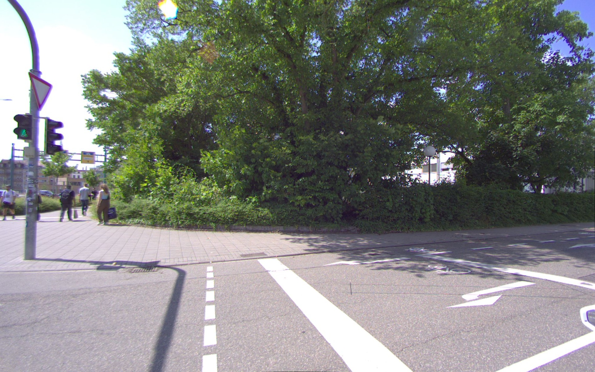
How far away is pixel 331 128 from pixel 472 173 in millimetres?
10971

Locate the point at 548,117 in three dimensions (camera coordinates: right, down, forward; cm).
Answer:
(1420, -389, 1745)

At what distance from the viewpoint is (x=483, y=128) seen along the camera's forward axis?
21362 mm

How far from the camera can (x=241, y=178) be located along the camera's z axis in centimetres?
1495

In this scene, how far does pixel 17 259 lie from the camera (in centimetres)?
738

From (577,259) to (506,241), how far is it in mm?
3863

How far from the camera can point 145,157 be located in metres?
15.8

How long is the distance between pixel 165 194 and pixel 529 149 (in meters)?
20.7

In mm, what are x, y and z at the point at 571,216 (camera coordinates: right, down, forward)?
(18452, 1866, 20680)

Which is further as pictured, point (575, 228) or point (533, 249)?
point (575, 228)

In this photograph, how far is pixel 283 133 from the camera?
14030 mm

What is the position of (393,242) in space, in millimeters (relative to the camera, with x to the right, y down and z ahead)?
(3223, 1792, 10537)

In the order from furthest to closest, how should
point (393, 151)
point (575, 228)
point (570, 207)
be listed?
point (570, 207)
point (575, 228)
point (393, 151)

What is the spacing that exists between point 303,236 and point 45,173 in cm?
2740

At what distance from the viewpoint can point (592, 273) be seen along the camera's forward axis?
20.2ft

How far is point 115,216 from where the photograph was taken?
43.4 ft

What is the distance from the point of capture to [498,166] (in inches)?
705

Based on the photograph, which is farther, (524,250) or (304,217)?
(304,217)

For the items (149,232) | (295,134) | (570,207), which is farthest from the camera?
(570,207)

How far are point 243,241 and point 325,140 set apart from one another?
17.0ft

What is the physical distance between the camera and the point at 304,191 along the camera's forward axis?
14009mm

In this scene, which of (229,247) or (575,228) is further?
(575,228)

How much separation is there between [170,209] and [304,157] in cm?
575
